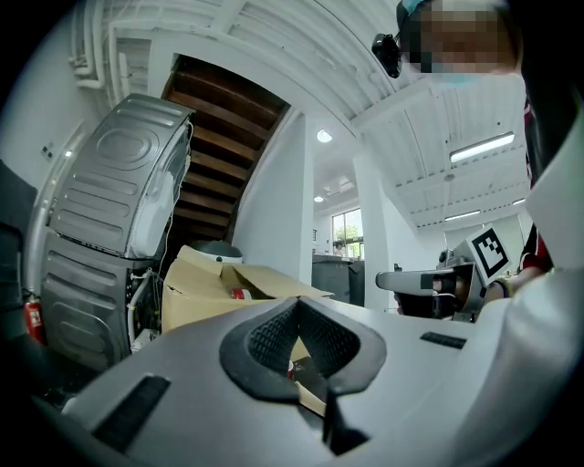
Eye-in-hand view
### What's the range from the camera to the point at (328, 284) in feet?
3.2

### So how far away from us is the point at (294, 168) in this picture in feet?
3.4

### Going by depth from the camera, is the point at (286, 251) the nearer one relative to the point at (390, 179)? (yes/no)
Yes

